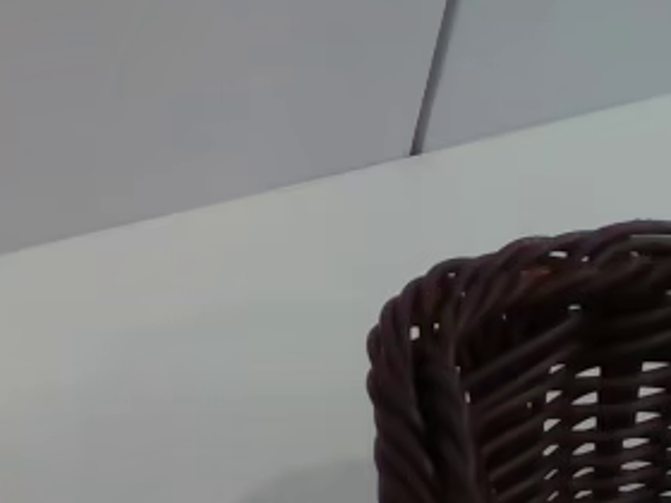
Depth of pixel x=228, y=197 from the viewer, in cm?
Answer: Around 49.0 cm.
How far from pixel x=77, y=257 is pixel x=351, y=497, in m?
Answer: Roughly 0.122 m in a straight line.
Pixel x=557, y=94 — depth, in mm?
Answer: Its depth is about 552 mm.
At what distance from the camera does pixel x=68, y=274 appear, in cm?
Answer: Depth: 45.3 cm.
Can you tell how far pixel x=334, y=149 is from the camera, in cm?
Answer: 50.1 cm, roughly.
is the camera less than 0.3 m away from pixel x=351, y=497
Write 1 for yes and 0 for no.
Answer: 0
